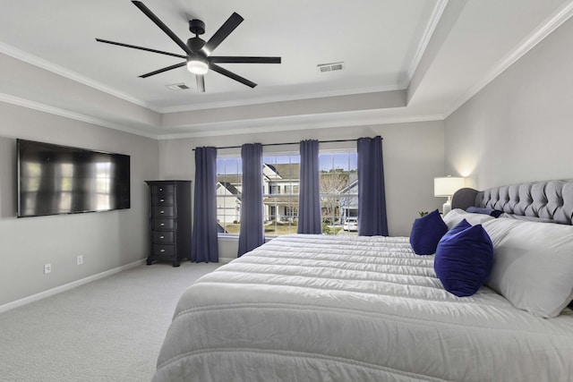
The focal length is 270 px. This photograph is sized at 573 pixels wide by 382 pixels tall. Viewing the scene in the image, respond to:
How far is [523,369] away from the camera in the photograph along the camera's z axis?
1.04 metres

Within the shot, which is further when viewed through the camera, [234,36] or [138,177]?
[138,177]

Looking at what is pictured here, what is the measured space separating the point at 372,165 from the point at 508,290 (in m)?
3.20

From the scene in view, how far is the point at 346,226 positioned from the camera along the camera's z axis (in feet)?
15.8

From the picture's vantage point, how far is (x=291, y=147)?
4.84 metres

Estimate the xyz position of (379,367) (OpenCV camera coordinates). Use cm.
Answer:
(40, 77, 118)

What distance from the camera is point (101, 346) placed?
7.64 feet

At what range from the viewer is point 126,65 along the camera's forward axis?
10.4ft

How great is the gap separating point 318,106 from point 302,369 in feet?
11.8

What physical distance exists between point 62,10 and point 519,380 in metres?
3.70

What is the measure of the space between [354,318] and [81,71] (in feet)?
13.1

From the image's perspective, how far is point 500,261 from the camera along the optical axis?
4.83ft

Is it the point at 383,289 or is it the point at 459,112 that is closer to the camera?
the point at 383,289

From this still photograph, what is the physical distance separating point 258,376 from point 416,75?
3.36m

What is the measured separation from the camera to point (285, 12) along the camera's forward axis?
2289 mm

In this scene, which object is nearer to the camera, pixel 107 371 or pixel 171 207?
pixel 107 371

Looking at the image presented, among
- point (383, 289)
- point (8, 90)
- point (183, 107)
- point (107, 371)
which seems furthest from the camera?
point (183, 107)

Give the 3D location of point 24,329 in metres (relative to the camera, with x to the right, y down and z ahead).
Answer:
(-2.54, 1.35, 2.63)

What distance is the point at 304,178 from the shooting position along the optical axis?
465cm

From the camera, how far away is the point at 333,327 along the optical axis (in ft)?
4.16

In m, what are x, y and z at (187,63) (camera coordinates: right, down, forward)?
(-0.90, -1.16, 2.47)

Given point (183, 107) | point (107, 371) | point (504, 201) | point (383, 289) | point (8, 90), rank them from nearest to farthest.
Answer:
1. point (383, 289)
2. point (107, 371)
3. point (504, 201)
4. point (8, 90)
5. point (183, 107)

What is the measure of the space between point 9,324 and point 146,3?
3361 millimetres
